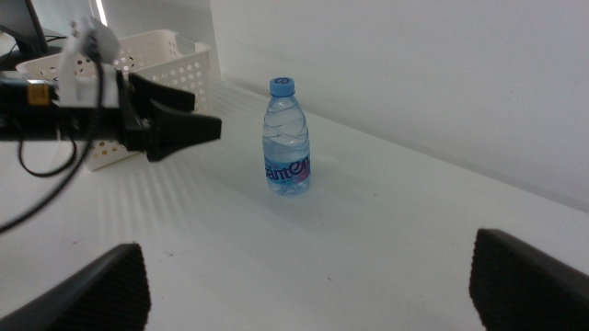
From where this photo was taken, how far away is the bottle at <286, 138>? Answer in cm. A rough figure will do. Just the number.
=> 54
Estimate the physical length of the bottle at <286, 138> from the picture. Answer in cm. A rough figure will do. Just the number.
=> 16
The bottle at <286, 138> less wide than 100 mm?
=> Yep.
